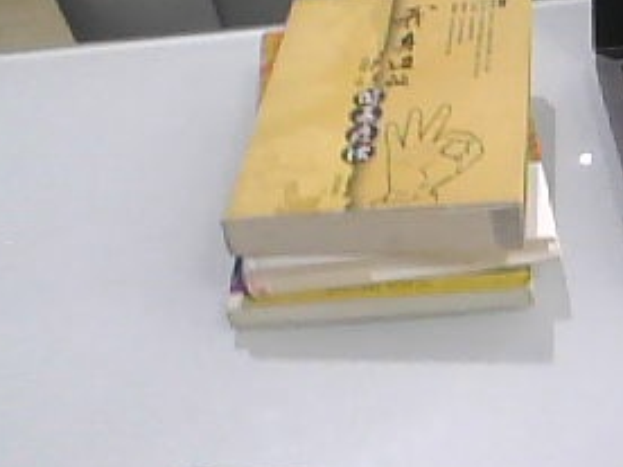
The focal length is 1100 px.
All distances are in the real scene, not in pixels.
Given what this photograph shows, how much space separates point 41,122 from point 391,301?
0.302 metres

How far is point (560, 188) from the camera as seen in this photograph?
0.611 m

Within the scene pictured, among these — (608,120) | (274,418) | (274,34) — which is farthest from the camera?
(274,34)

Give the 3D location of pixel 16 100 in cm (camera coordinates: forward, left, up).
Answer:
(76.5, 18.8, 8.5)

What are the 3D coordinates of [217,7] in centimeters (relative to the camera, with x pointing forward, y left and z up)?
(104.0, 8.2, 20.3)

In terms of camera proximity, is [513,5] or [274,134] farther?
[513,5]

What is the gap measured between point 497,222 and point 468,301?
0.052m

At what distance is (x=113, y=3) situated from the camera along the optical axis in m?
0.954

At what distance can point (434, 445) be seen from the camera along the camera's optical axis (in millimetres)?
489

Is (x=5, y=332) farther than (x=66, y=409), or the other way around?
(x=5, y=332)

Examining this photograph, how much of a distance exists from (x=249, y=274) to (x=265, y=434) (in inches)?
3.24

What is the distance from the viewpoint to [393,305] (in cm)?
54.8

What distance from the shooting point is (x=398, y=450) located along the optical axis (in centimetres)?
49.0

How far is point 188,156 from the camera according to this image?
2.261ft

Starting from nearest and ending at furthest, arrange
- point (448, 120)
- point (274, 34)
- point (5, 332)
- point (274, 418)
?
1. point (274, 418)
2. point (448, 120)
3. point (5, 332)
4. point (274, 34)

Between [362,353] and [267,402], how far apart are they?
5.2cm

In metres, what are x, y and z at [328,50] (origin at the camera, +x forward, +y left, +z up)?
(0.634, -0.010, 0.102)

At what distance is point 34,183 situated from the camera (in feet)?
2.268

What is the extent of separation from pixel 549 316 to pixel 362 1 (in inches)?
9.47

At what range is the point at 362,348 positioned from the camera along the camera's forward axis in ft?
1.780

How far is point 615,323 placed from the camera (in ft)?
1.723

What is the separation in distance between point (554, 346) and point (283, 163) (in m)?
0.162

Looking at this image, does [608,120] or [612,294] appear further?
[608,120]
